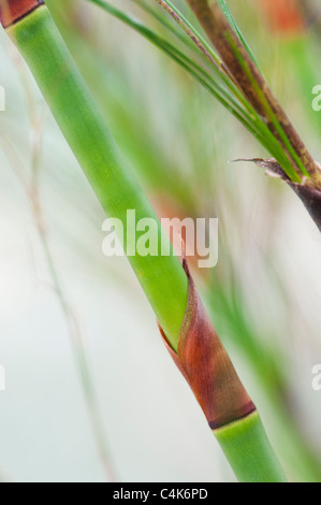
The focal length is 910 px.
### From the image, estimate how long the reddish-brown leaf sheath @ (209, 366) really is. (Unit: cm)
about 3.8 cm

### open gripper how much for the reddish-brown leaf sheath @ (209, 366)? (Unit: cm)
about 1.1 cm

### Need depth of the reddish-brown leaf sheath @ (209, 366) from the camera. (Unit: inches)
about 8.2 in

